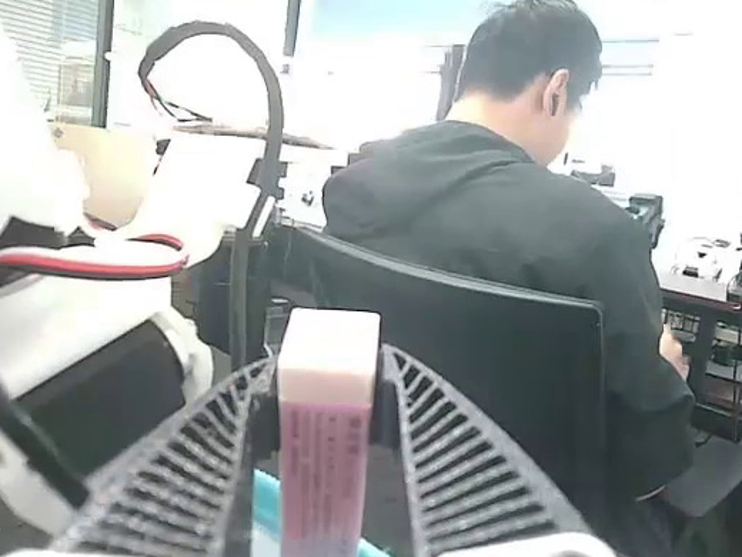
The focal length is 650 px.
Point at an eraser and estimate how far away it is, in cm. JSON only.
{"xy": [327, 459], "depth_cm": 12.5}
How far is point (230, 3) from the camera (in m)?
3.369
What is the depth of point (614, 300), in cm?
66.8
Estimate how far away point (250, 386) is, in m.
0.114
